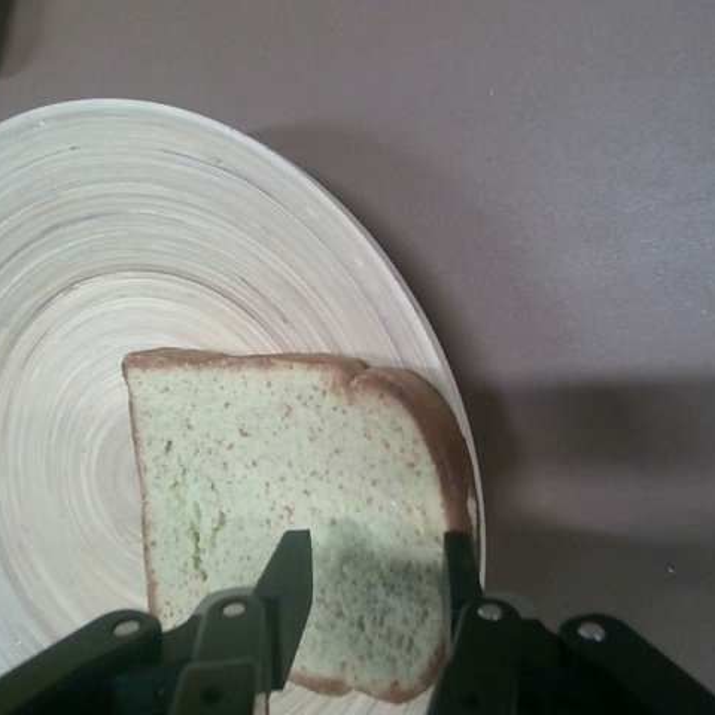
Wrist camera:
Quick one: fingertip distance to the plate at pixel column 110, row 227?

Around 17.0 cm.

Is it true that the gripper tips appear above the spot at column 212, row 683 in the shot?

Yes.

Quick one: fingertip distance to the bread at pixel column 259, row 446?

Around 5.7 cm.

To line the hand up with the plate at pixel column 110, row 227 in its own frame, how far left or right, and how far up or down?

Left by 11.0 cm and up by 10.4 cm.

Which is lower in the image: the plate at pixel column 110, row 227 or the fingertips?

The fingertips.

